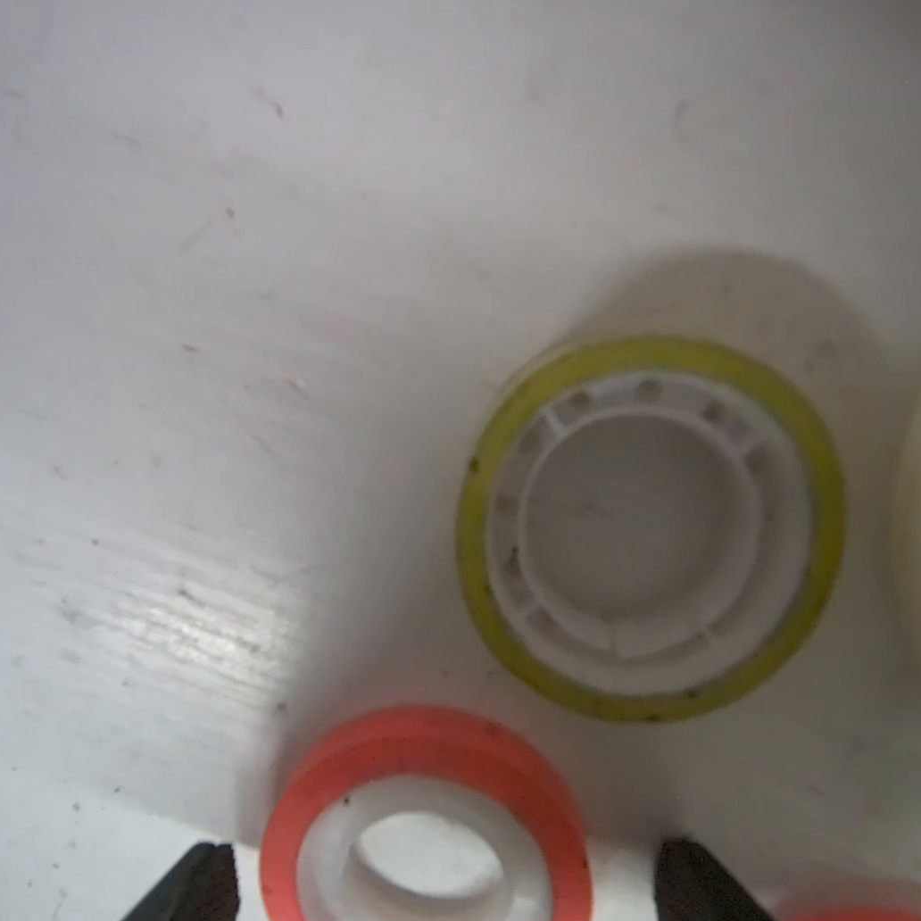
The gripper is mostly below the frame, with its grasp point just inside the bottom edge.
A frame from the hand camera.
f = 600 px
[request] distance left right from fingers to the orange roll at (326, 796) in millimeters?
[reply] Left: 18 millimeters.
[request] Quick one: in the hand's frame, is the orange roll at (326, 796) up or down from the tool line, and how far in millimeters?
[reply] Up: 13 millimeters.
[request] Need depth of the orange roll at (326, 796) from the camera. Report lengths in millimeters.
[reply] 92 millimeters.
